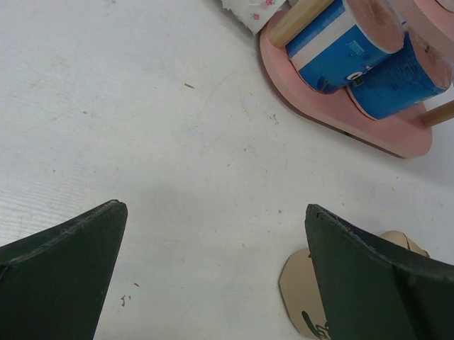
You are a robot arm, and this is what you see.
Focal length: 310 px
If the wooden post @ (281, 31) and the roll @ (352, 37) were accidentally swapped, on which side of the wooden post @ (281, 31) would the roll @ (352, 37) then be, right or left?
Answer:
Left.
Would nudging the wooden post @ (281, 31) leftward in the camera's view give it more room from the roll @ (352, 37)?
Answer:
Yes.
